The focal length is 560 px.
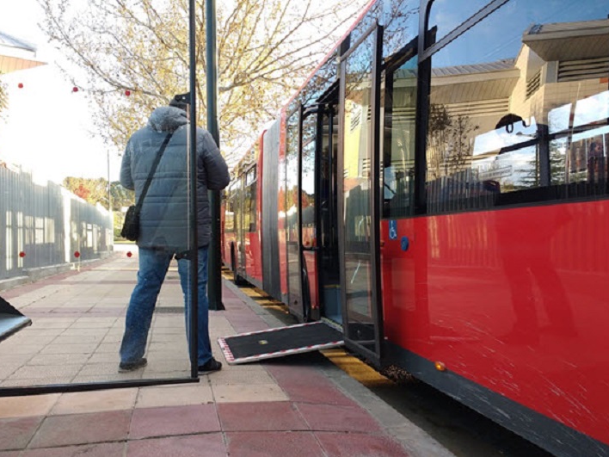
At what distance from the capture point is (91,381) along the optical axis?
394 centimetres

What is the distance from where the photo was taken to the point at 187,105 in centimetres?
398

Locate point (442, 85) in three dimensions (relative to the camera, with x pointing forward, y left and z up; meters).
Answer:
(3.55, -0.88, 0.91)

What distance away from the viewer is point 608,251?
227 centimetres

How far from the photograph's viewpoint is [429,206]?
142 inches

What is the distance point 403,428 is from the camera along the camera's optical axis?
3.47 metres

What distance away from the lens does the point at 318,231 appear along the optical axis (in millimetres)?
6199

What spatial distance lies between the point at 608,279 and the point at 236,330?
510 centimetres

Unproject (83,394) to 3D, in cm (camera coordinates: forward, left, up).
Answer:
(390, 156, -117)

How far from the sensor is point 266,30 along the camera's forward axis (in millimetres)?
16091

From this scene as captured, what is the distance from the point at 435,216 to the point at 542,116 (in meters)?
0.98

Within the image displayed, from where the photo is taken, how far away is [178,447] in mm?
2978

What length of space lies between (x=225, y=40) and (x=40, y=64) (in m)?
12.7

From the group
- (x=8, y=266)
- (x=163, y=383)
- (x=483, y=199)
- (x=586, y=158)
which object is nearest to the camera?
(x=586, y=158)

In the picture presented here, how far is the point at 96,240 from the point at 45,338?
16656 millimetres

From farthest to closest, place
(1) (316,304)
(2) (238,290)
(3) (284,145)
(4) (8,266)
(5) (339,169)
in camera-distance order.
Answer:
(2) (238,290)
(4) (8,266)
(3) (284,145)
(1) (316,304)
(5) (339,169)

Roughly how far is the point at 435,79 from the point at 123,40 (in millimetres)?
13667

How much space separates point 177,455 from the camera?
114 inches

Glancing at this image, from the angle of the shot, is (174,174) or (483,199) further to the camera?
(174,174)

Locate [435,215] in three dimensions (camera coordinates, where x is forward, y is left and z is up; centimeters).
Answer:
(353, -83, 8)

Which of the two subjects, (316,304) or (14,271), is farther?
(14,271)

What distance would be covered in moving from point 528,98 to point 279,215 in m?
5.39

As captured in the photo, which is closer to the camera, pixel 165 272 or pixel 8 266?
pixel 165 272
